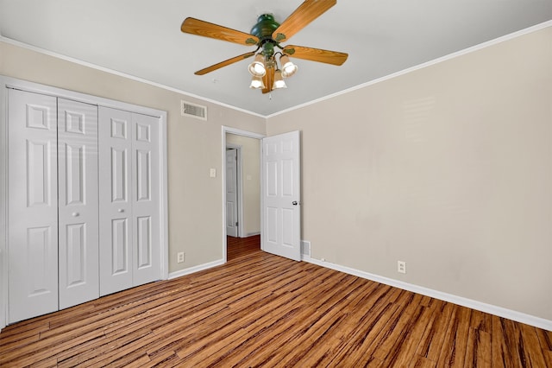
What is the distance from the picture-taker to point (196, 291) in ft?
8.76

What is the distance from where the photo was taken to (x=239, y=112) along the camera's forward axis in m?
3.84

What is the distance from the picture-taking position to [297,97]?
340cm

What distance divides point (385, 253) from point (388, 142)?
53.4 inches

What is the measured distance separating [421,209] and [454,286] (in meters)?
0.81

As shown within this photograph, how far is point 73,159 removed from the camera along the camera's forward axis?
2.36m

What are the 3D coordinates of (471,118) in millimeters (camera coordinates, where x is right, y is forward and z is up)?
(1916, 2268, 639)

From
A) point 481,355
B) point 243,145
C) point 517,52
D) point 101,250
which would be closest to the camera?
point 481,355

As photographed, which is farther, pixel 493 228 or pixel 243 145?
pixel 243 145

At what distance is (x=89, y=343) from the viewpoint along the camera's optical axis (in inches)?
71.6

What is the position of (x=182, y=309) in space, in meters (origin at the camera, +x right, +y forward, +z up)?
(-0.93, 2.29, -1.24)

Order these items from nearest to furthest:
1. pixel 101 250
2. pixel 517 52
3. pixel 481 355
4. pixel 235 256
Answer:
pixel 481 355 → pixel 517 52 → pixel 101 250 → pixel 235 256

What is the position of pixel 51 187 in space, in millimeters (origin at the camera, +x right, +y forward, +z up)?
(-2179, 2242, -38)

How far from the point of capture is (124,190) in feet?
8.87

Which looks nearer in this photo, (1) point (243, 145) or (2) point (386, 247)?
(2) point (386, 247)

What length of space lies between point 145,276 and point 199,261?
695 millimetres

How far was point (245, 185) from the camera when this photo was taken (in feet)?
17.6

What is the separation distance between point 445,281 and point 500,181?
1110mm

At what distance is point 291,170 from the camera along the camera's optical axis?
12.3 ft

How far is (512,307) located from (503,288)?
0.56ft

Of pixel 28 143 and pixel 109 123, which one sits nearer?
pixel 28 143

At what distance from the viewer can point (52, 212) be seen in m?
2.25

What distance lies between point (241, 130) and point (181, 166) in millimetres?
1200
